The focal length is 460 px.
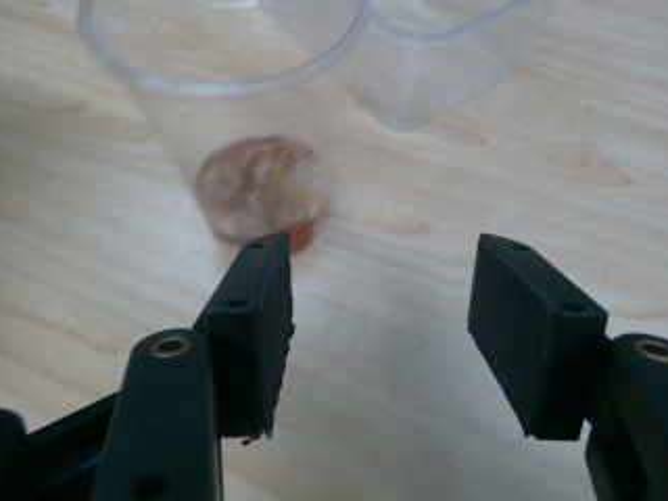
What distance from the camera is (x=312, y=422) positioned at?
152mm

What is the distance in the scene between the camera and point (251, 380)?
72mm

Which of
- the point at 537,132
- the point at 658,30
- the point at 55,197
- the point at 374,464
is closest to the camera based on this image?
the point at 374,464

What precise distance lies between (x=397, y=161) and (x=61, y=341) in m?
0.154

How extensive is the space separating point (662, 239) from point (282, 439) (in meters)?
0.174

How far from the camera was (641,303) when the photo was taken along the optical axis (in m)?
0.174

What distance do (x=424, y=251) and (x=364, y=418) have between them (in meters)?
0.070

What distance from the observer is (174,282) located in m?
0.177

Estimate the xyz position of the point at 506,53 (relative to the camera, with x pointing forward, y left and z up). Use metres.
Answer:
(0.246, -0.094, 0.108)

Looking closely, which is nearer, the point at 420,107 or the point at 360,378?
the point at 360,378

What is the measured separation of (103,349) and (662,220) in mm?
232

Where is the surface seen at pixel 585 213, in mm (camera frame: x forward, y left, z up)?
(195, -109, 16)

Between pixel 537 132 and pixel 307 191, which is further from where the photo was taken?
pixel 537 132

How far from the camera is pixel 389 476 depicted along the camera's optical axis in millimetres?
144

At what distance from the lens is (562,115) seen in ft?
0.735

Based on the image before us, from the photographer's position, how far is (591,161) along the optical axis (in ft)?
0.687

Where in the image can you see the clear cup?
(251, 126)

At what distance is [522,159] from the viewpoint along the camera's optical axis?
0.210 metres
